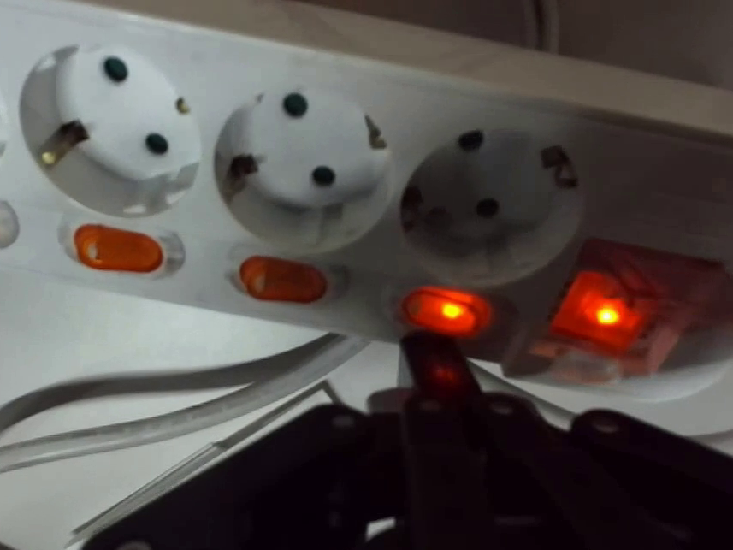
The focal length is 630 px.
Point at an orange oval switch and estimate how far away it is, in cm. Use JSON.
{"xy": [112, 249], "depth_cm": 15.2}
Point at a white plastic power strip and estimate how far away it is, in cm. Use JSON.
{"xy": [705, 185], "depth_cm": 12.5}
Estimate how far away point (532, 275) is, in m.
0.142
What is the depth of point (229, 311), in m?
0.161
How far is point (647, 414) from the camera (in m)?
0.224
